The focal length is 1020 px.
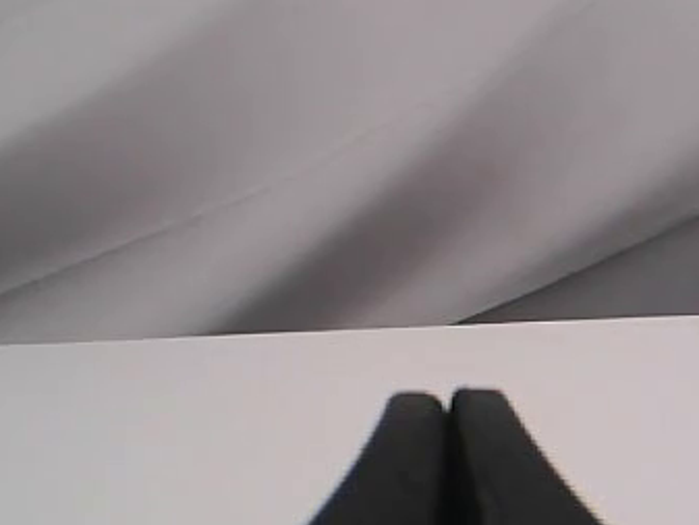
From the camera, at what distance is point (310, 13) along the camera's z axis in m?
0.659

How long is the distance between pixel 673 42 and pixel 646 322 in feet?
0.705

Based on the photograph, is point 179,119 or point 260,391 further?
point 179,119

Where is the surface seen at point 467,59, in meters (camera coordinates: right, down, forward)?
(0.077, -0.133, 0.662)

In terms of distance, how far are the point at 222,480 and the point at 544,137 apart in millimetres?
340

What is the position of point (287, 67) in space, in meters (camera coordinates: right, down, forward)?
(-0.041, -0.129, 0.680)

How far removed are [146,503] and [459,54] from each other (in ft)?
1.154

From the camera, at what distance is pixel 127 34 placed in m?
0.685

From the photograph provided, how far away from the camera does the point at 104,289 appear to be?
2.567 feet

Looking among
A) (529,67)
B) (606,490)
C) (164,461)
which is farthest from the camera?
(529,67)

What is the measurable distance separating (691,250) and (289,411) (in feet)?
1.147

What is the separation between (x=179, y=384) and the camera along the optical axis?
0.547 meters

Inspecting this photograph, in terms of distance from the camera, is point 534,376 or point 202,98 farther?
point 202,98

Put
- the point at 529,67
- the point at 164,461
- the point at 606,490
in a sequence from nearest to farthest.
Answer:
the point at 606,490, the point at 164,461, the point at 529,67

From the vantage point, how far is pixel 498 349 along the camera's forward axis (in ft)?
1.723

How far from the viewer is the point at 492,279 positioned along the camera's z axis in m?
0.743

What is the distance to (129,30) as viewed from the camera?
68.4cm

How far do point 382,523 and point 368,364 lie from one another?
17.84 inches

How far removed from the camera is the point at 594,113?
0.669 metres

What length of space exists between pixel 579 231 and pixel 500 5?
173 mm

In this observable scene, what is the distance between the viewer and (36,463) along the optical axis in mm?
503

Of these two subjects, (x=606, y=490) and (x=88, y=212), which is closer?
(x=606, y=490)

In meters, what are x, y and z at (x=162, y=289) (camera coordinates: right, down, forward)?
(-0.137, 0.020, 0.774)
